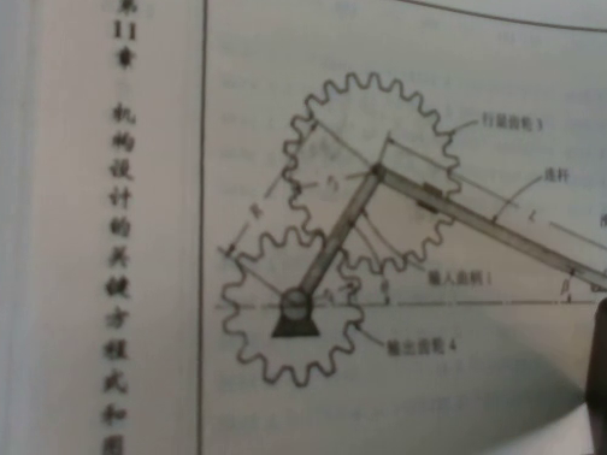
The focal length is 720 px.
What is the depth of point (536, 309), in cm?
12.5
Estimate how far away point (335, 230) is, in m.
0.114
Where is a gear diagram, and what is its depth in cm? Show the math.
Location: (255, 303)
Endpoints: (268, 382), (315, 235)
Span in pixels = √((315 - 268)² + (382 - 235)²) = 154 px
Physical span ≈ 2.3 cm
Depth = focal length × physical span / span in pixels = 720 × 2.3 / 154 = 10.8 cm
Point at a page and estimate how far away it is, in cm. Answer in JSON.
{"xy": [369, 126], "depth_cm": 12.0}
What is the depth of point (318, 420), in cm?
10.6
